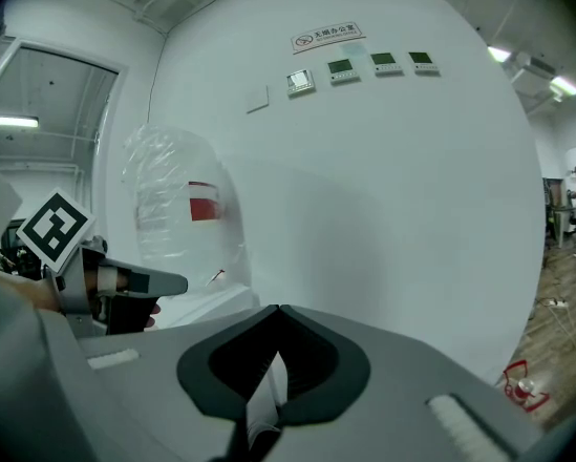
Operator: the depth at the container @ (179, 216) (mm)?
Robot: 321 mm
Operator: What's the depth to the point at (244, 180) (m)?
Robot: 0.476 m
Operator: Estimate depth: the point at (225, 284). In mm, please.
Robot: 460 mm
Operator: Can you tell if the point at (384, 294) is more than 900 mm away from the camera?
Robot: No
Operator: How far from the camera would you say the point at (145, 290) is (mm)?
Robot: 123 mm
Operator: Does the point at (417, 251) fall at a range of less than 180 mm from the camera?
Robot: No
